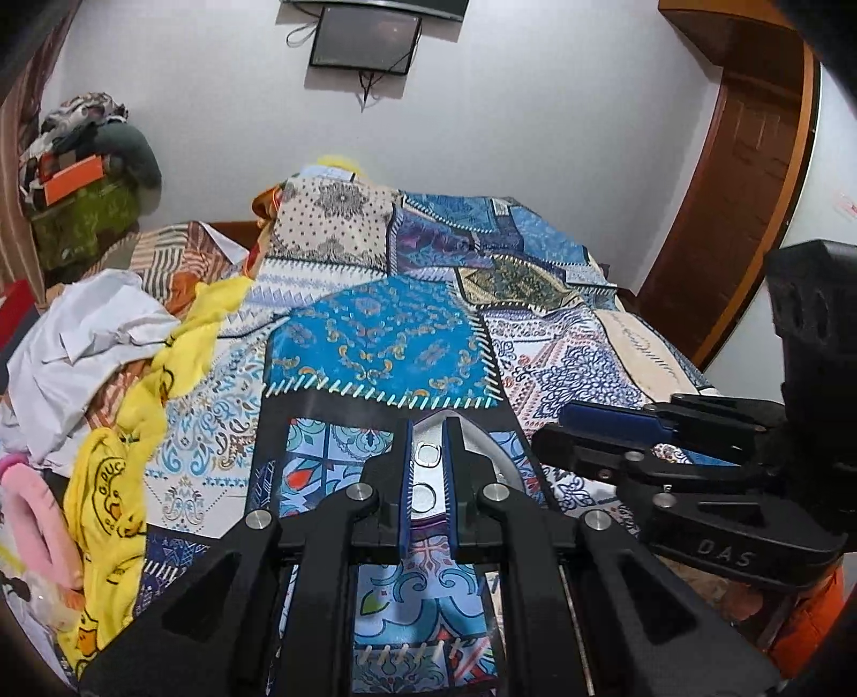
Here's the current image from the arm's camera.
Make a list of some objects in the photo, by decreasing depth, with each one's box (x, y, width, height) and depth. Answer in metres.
yellow cloth: [317, 155, 48, 21], 1.250 m
striped cloth: [84, 222, 146, 207], 0.665 m
orange cloth: [164, 270, 41, 47], 0.649 m
orange cloth: [251, 184, 32, 44], 0.620 m
patchwork blanket: [134, 177, 576, 518], 0.356 m

